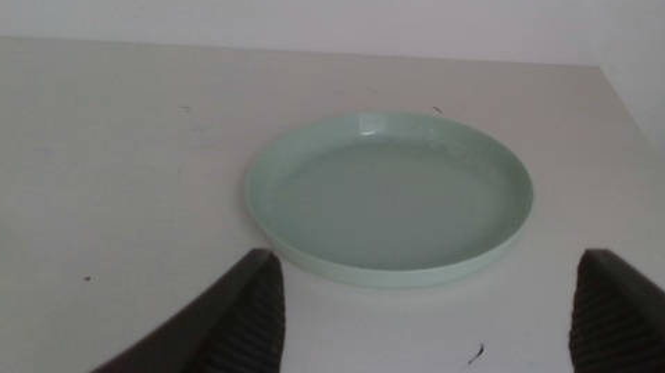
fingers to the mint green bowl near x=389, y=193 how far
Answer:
31.1 cm
